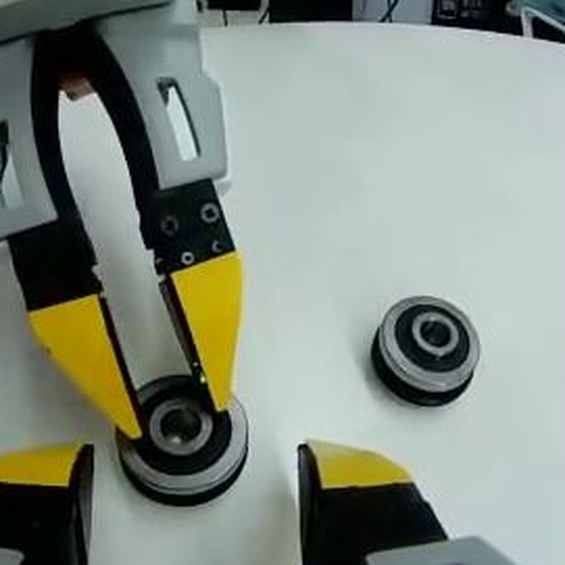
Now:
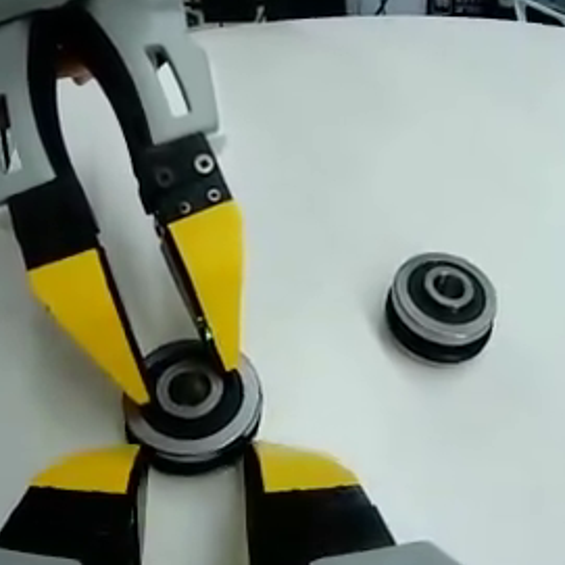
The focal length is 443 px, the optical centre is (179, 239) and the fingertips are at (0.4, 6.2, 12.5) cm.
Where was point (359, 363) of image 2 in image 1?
[343, 401]
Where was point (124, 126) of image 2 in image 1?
[128, 157]
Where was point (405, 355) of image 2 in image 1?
[388, 395]
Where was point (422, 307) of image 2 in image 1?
[407, 353]
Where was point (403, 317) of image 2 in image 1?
[388, 361]
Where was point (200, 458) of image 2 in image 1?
[189, 491]
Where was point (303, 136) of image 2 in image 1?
[304, 156]
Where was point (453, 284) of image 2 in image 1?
[439, 331]
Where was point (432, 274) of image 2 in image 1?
[420, 319]
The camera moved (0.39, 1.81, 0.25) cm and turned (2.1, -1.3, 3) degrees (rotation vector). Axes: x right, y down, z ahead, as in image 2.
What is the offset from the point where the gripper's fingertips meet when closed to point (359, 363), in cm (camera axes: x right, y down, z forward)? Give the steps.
Same point in image 1: (343, 401)
Lens distortion: too large to triangulate
Estimated depth ≈ 14.0 cm
Right of the camera ≈ 6.2 cm
Down from the camera ≈ 4.3 cm
Offset = (right, down, depth) − fingertips = (6.2, 4.3, 14.0) − (0.4, 6.2, 12.5) = (5.8, -1.9, 1.5) cm
Between the fingers? no
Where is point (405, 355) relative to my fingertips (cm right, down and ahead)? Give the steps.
Same point in image 1: (388, 395)
Lens distortion: too large to triangulate
Estimated depth ≈ 13.8 cm
Right of the camera ≈ 8.0 cm
Down from the camera ≈ 4.1 cm
Offset = (right, down, depth) − fingertips = (8.0, 4.1, 13.8) − (0.4, 6.2, 12.5) = (7.6, -2.1, 1.3) cm
Between the fingers? no
